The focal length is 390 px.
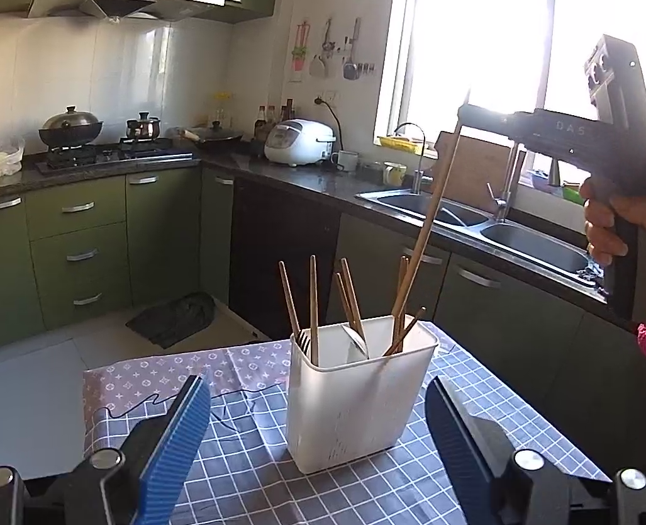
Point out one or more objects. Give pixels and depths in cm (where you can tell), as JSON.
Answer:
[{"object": "stove", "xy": [99, 152], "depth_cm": 164.6}, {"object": "white utensil holder", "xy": [356, 394], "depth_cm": 34.6}, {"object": "sink", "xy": [470, 221]}]

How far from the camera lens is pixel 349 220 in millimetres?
1246

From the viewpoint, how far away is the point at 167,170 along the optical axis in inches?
65.26

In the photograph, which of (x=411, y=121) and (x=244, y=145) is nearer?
(x=411, y=121)

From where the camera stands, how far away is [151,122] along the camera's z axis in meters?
1.75

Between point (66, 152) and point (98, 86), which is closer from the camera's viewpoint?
point (66, 152)

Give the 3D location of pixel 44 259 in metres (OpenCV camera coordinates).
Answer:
(-1.181, -0.034, 1.338)

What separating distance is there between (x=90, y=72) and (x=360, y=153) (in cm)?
152.2

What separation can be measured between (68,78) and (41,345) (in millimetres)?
1366

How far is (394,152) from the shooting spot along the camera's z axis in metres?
1.71

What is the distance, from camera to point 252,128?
2123mm

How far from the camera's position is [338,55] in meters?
1.79

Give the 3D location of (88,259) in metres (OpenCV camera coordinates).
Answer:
(-1.050, -0.027, 1.511)

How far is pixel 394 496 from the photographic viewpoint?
361mm

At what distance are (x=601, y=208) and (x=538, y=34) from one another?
150.2 centimetres

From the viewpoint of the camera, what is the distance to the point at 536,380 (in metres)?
0.90

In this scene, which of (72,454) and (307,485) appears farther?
(72,454)

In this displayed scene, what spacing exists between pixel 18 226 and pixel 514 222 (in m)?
1.96
